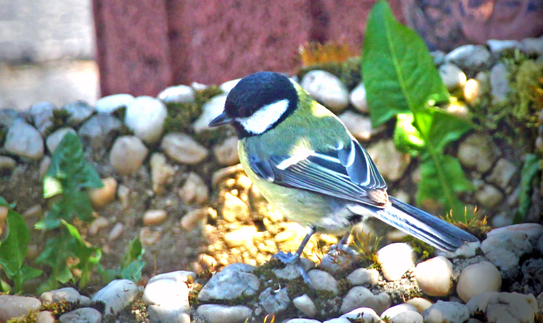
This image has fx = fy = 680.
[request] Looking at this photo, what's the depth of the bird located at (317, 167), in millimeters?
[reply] Somewhere near 319 mm.
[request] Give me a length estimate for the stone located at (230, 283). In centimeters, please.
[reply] My estimate is 2.7 cm.
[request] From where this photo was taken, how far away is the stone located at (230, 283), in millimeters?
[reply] That's 305 mm.
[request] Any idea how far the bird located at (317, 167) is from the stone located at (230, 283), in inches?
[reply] Somewhere around 2.6 in.
